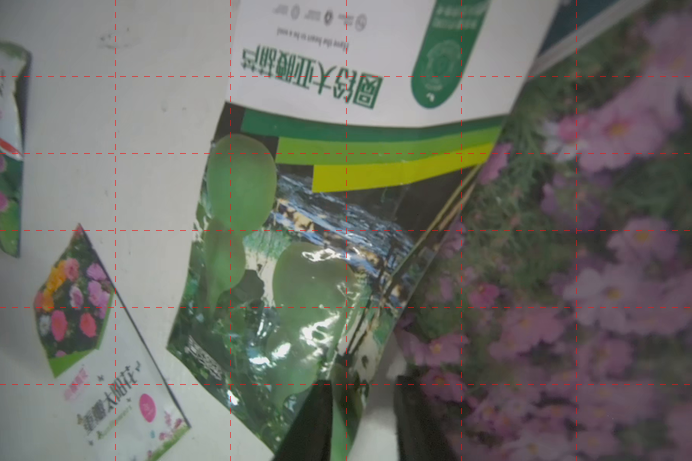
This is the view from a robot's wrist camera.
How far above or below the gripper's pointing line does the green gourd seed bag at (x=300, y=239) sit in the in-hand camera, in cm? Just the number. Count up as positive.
4.1
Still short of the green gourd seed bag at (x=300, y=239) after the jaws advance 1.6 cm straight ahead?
Yep
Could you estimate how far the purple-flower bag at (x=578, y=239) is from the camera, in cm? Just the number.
7.1
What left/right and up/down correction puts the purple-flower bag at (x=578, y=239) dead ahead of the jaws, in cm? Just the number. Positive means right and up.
(6.1, 5.5)
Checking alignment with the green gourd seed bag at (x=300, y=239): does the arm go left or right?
left
